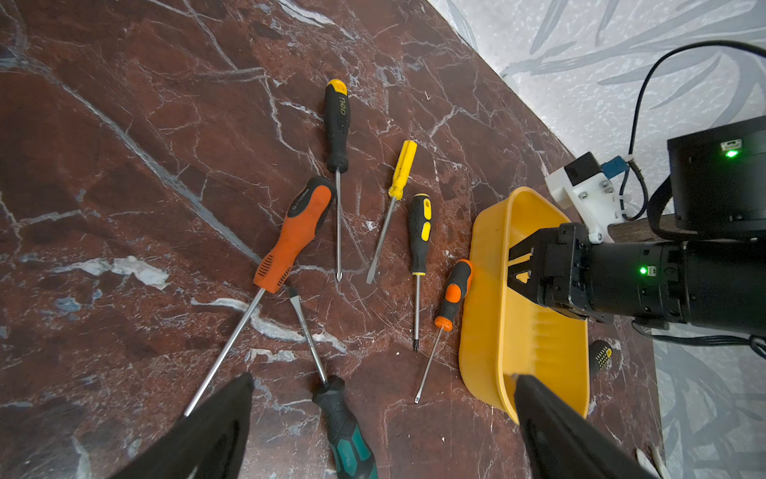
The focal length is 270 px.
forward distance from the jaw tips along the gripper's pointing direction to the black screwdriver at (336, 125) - 0.214 metres
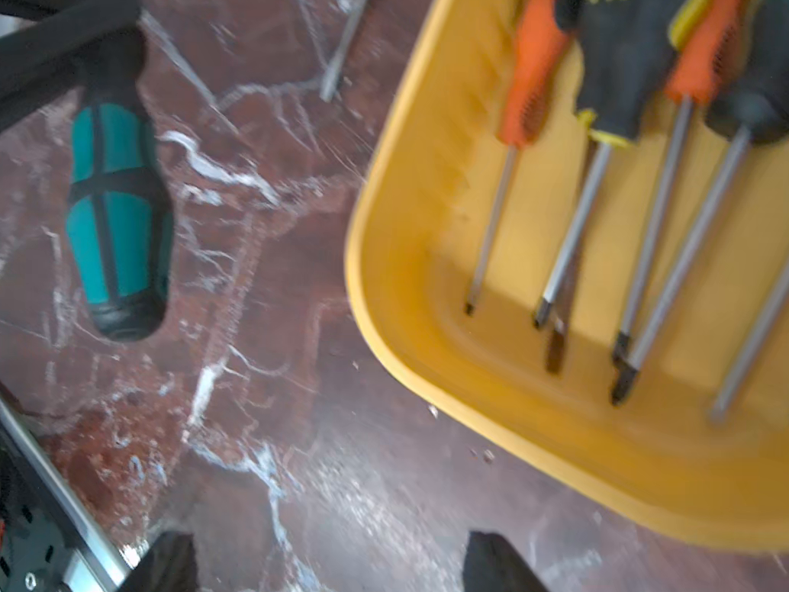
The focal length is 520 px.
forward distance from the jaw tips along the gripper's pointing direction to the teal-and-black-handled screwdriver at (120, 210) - 0.064 metres
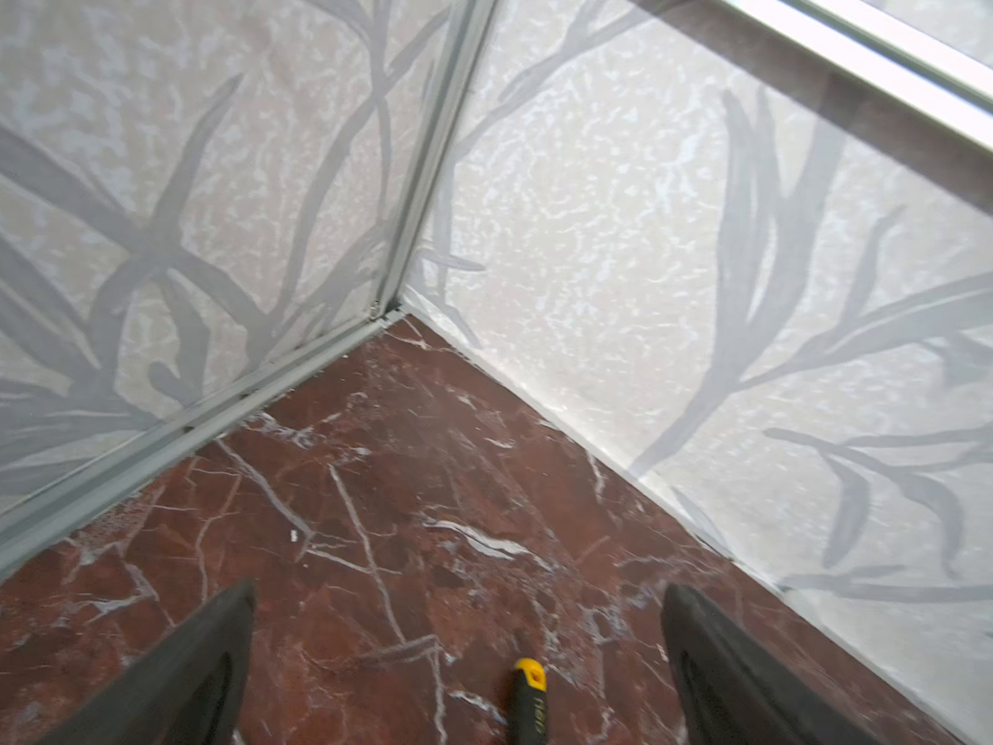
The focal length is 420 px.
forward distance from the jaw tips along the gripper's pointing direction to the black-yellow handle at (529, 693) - 0.094 metres
